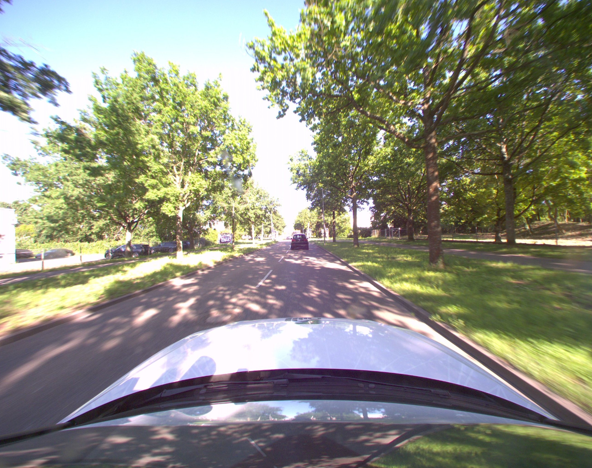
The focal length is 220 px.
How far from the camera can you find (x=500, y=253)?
35.8 feet

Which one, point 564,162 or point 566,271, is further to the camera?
point 564,162

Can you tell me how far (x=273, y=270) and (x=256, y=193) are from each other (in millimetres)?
26663

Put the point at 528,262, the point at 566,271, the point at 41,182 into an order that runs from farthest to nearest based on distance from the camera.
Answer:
the point at 41,182
the point at 528,262
the point at 566,271

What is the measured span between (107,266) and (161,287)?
8.22 m

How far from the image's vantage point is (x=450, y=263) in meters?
8.50

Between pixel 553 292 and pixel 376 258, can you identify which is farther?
pixel 376 258

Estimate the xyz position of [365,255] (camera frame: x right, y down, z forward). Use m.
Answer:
(4.19, 1.27, 13.34)

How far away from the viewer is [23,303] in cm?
517

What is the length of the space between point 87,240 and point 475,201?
6779cm

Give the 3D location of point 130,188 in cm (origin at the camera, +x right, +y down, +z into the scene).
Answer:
(-1025, -281, 1402)

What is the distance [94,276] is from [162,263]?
4919mm

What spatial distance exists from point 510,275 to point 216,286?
8580 millimetres

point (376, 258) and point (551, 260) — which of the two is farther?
point (376, 258)

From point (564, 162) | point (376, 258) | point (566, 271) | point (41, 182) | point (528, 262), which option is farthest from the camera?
point (41, 182)

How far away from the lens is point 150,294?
262 inches

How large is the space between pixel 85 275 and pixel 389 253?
15289mm

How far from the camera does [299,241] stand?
864 inches

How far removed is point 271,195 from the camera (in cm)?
3829

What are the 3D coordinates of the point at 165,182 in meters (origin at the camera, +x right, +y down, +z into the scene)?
(-7.44, -2.89, 12.83)

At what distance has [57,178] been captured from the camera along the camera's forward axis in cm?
1527

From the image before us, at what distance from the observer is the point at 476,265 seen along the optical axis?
307 inches

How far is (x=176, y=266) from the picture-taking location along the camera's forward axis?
11.5m
